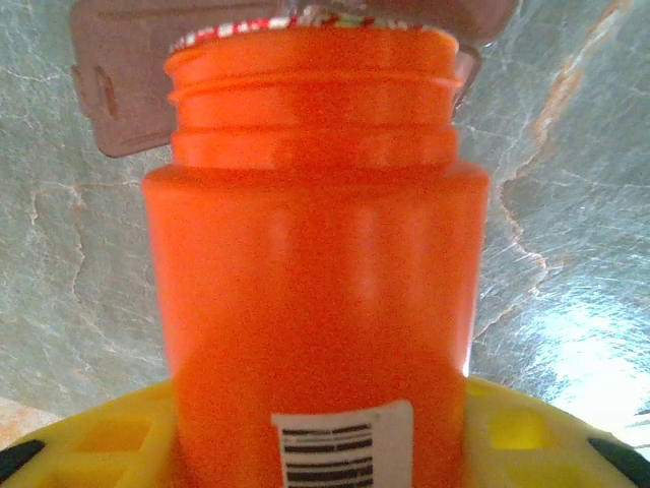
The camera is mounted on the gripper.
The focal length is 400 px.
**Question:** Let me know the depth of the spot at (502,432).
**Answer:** 0.069 meters

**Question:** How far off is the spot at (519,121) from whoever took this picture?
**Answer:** 0.108 meters

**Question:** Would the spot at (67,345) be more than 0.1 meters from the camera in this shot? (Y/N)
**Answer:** Y

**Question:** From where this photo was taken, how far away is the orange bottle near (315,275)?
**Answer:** 0.050 meters

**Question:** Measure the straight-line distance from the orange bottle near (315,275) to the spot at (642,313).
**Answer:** 0.164 meters

